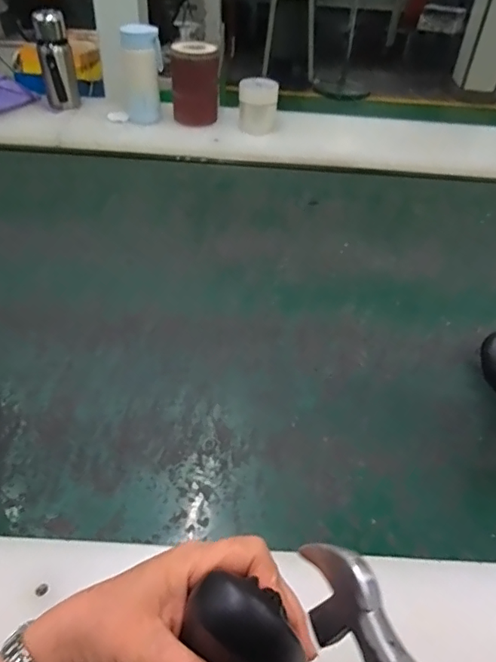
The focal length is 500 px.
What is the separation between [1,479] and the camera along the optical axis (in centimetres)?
50.6

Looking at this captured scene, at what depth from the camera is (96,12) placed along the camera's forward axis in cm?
110.1

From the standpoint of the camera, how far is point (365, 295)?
0.76m

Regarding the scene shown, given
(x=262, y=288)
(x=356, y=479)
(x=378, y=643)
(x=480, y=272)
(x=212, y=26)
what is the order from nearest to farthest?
(x=378, y=643) → (x=356, y=479) → (x=262, y=288) → (x=480, y=272) → (x=212, y=26)

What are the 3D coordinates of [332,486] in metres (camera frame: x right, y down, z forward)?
(0.089, 0.163, 0.518)

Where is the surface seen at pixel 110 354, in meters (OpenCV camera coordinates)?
(-0.181, 0.031, 0.651)

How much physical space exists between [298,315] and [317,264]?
0.472 feet

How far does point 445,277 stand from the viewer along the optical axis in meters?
0.82

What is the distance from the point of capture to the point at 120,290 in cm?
74.2

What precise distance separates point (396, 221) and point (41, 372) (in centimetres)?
67.4

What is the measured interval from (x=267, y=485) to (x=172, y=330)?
10.50 inches

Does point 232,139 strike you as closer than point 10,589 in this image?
No

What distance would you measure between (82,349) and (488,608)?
525 mm

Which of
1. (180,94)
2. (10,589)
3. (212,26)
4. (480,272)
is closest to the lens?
(10,589)

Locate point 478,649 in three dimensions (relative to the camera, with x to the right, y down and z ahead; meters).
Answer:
(0.177, 0.245, 0.381)

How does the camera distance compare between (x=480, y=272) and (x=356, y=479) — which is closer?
(x=356, y=479)

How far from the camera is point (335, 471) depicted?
0.53 meters

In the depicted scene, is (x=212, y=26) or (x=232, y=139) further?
(x=212, y=26)

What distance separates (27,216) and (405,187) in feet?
2.40

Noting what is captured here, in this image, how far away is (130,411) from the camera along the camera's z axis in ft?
1.91

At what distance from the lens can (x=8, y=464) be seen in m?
0.52

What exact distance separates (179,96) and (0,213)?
0.48 metres

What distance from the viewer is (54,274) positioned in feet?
2.51
